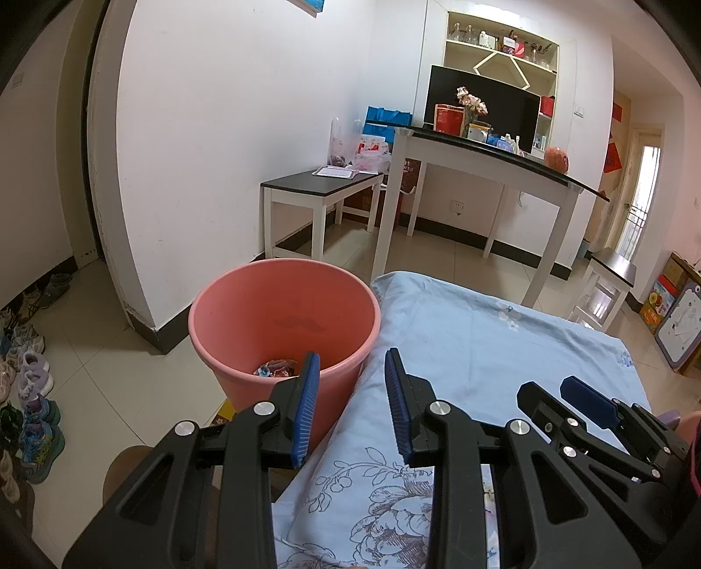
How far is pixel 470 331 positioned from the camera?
1.181 ft

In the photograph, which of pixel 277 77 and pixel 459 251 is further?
pixel 459 251

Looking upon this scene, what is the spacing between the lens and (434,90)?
130.8cm

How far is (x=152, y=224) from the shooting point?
24.63 inches

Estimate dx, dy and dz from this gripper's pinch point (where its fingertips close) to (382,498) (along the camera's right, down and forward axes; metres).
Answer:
(0.025, 0.134, 0.037)

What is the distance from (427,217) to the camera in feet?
6.584

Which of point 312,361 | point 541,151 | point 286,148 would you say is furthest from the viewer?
point 541,151

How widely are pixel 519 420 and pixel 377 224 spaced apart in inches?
78.90

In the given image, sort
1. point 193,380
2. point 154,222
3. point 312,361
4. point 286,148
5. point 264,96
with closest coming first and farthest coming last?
1. point 312,361
2. point 154,222
3. point 193,380
4. point 264,96
5. point 286,148

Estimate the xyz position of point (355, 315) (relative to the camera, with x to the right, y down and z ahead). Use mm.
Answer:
(5, 38, 369)

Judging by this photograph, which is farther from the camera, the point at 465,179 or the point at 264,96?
the point at 465,179

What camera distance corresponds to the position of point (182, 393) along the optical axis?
693 mm

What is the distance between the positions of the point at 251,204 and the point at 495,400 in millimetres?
1111

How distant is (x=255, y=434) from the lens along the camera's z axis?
6.6 cm

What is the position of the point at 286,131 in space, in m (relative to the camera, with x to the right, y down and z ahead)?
(-0.307, -0.738, 1.098)

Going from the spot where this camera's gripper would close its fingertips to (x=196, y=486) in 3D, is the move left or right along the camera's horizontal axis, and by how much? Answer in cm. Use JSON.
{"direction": "left", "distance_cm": 4.3}

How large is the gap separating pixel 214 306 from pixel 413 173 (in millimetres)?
1785

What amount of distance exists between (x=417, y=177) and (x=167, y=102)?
1650mm

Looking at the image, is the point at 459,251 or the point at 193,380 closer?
the point at 193,380

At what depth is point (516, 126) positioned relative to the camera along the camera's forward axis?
4.005 ft

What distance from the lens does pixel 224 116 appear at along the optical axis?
2.364 ft

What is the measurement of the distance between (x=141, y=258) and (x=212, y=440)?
81.6 centimetres

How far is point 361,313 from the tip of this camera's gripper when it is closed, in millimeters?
224

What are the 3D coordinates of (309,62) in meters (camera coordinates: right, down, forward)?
(-0.210, -1.125, 0.982)

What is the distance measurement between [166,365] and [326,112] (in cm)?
151.5

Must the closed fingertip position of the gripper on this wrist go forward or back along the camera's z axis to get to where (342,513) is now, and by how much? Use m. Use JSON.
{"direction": "forward", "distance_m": 0.020}

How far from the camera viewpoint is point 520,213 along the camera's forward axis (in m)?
1.707
